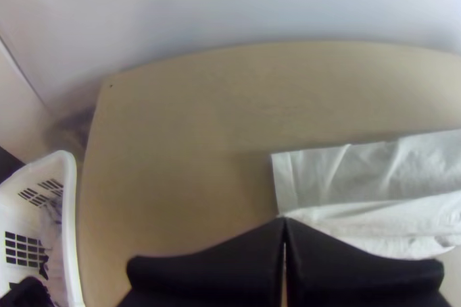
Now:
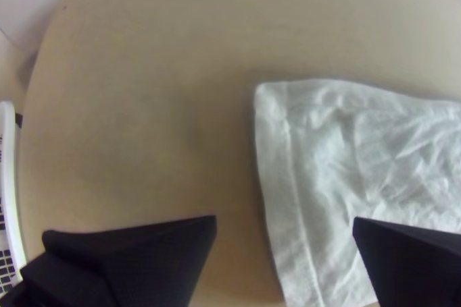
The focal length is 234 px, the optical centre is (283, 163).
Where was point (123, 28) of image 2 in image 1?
[170, 108]
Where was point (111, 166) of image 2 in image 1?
[172, 197]
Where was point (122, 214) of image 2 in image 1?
[180, 227]
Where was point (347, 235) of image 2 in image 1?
[330, 226]
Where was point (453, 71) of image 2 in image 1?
[401, 110]
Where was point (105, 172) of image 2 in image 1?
[167, 201]
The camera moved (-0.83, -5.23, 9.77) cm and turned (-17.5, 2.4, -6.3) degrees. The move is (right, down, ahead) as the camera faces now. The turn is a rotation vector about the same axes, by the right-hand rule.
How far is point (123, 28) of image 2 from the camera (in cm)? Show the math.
Same point in image 1: (170, 108)
Lens distortion: too large to triangulate
Estimated depth ≈ 15.0 cm
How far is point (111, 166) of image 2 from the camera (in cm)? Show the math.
Same point in image 1: (172, 197)
Lens distortion: too large to triangulate
Estimated depth ≈ 14.0 cm
